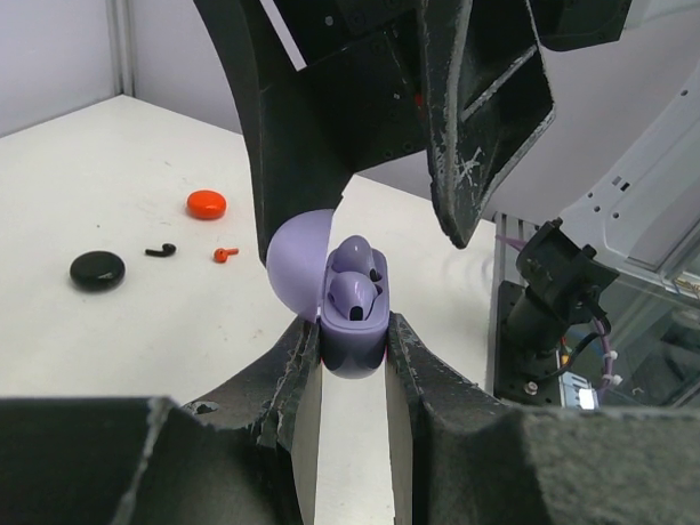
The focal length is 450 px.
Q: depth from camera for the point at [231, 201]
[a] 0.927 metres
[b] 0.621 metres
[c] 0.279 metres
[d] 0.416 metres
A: [b]
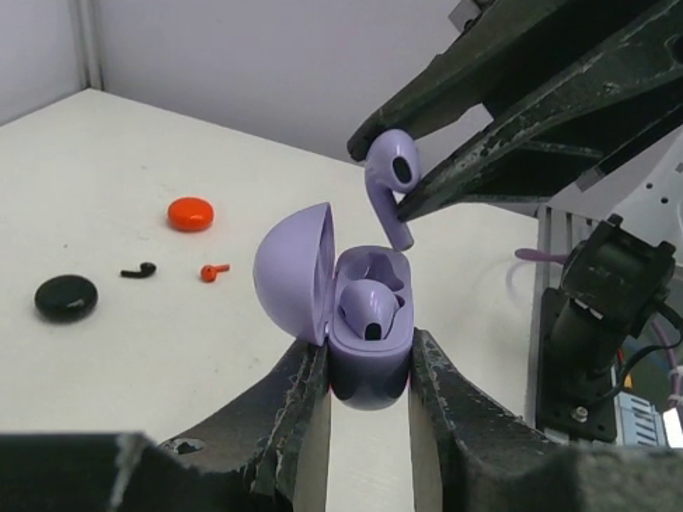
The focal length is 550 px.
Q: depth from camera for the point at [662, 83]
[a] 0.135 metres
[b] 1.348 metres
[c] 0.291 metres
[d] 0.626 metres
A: [a]
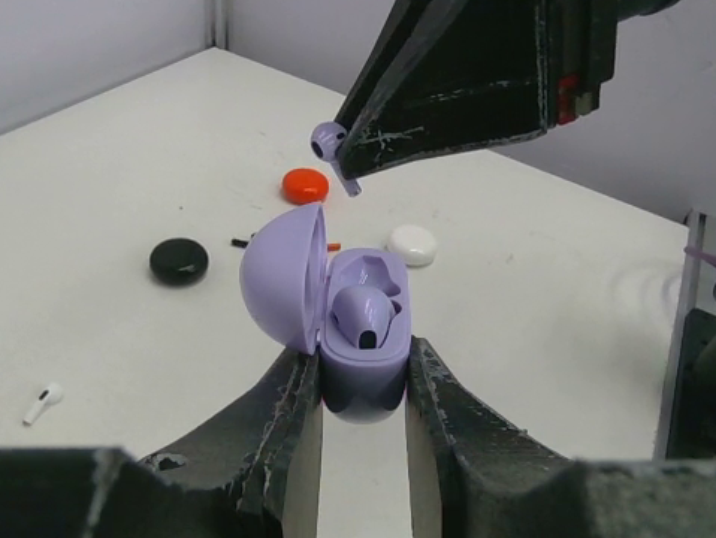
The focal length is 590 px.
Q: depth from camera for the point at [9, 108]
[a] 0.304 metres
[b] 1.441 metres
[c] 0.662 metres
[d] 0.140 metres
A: [c]
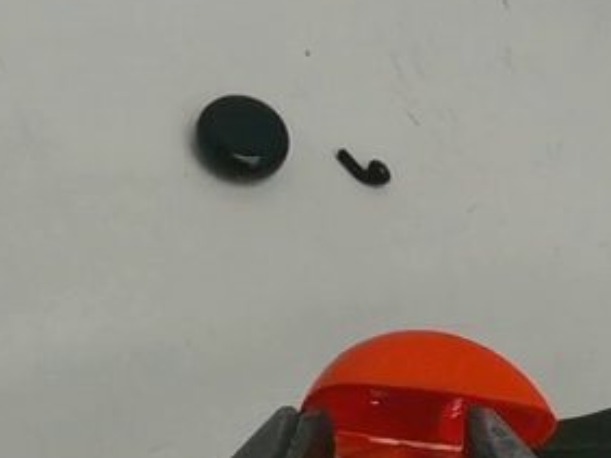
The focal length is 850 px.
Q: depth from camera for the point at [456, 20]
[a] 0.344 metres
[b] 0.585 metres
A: [b]
